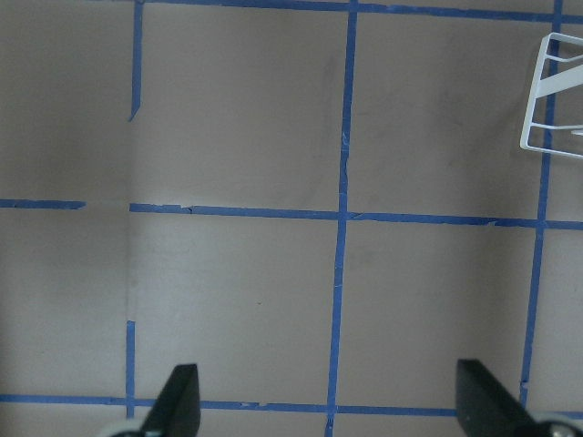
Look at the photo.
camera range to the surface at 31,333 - 50.9 cm
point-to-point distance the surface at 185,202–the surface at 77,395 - 27.3 cm
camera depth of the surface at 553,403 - 52.4 cm
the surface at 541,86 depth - 47.3 cm
